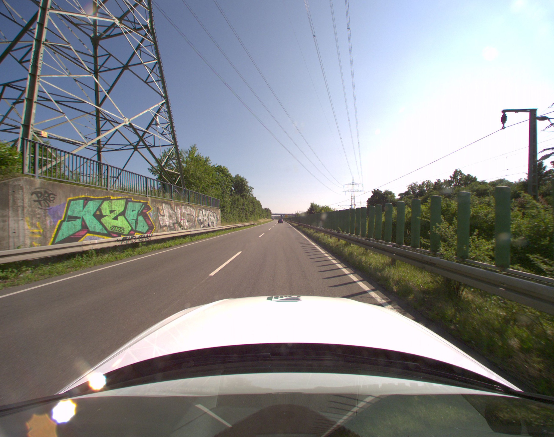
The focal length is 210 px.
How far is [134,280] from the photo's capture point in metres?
5.29

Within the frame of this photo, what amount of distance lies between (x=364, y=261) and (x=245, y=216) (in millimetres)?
53090

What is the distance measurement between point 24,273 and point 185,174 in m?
16.7

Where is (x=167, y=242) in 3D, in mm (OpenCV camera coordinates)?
(-6739, 1509, 12295)

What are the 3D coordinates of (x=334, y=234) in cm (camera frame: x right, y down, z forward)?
(306, 97, 1180)

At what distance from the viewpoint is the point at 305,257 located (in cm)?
800

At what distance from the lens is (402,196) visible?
2540 inches

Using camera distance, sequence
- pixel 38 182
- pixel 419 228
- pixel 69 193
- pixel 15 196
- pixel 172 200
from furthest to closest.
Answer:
pixel 172 200, pixel 69 193, pixel 38 182, pixel 15 196, pixel 419 228

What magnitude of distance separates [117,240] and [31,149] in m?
3.77

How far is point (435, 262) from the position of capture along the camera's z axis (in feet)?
12.8

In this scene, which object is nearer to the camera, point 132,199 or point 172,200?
point 132,199

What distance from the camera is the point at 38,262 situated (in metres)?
6.00

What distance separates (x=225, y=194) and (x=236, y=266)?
3426 cm

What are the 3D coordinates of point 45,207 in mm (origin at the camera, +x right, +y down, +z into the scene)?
(-7135, -294, 6275)

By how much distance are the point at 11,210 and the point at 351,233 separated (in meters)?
11.4

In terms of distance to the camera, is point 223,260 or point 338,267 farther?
point 223,260

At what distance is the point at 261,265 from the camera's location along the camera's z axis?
679 cm

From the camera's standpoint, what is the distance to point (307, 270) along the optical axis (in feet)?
19.9

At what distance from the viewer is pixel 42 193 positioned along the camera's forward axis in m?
6.23

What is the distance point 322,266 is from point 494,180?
55270mm

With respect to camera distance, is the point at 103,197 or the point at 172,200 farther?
the point at 172,200

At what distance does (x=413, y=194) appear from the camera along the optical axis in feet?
202

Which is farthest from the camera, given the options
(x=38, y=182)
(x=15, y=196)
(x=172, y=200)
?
(x=172, y=200)
